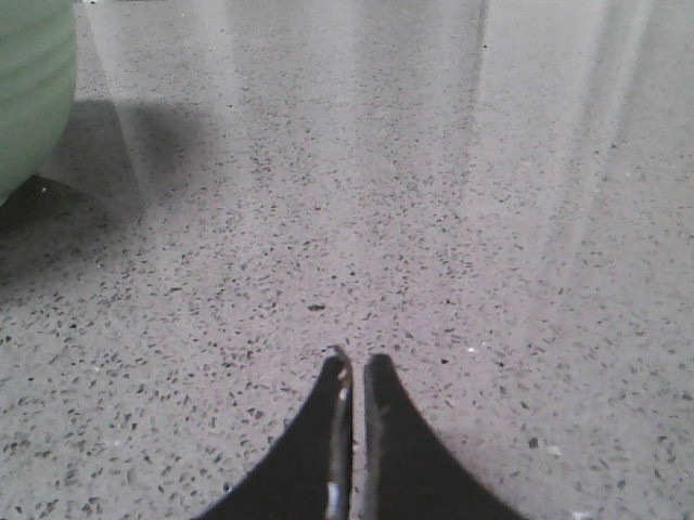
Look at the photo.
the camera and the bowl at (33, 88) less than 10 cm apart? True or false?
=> false
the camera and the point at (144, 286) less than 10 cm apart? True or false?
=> false
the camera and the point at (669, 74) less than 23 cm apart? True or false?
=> false
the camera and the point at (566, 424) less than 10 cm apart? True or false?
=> false
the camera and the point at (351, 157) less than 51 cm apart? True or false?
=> true
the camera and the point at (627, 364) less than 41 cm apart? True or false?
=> true
